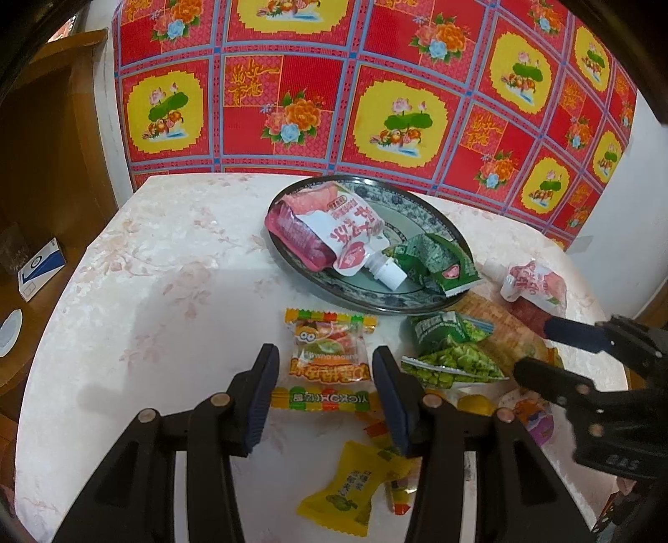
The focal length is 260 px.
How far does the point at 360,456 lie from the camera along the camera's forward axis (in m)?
0.093

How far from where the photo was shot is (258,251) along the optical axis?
18.6 cm

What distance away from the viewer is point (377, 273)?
6.61 inches

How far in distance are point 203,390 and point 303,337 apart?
0.061m

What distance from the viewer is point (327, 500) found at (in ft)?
0.264

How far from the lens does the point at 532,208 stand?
1.081 feet

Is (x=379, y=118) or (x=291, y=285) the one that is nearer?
(x=291, y=285)

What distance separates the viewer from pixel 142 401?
0.334ft

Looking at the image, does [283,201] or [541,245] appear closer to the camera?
[283,201]

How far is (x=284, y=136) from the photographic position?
26.5 centimetres

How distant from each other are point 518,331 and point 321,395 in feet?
0.439

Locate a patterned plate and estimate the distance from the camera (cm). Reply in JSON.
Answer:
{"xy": [421, 303], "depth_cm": 15.5}

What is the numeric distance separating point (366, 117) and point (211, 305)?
0.844ft

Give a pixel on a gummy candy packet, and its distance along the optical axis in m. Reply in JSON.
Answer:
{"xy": [330, 351], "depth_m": 0.114}

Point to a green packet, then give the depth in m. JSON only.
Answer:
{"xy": [438, 263], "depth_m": 0.156}

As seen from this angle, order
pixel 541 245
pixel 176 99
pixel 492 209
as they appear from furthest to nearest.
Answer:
pixel 492 209 > pixel 541 245 > pixel 176 99

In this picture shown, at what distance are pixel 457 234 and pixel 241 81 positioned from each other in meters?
0.281

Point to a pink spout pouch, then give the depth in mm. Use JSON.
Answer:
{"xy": [334, 227], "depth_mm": 154}

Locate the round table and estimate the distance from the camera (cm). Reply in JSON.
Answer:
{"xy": [145, 271], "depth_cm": 15.7}

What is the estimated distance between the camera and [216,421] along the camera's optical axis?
0.220ft

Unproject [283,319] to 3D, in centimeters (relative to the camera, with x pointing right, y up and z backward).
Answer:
(-2.4, -2.1, -15.1)

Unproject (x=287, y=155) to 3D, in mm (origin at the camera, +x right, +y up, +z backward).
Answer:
(-44, 158, -284)
